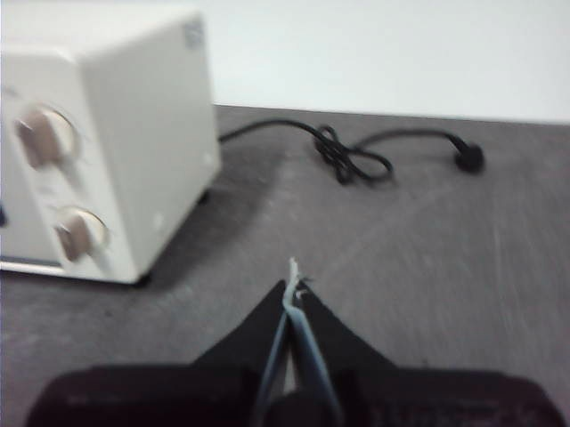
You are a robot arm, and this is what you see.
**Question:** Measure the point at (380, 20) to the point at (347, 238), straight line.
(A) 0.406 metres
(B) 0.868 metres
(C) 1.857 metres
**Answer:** A

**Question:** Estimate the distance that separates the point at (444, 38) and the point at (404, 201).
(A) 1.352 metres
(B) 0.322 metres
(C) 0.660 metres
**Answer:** B

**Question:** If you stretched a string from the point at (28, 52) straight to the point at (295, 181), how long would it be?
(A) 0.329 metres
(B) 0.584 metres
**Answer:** A

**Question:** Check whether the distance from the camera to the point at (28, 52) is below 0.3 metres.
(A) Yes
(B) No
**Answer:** A

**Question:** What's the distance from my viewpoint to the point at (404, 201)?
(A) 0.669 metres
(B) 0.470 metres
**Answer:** B

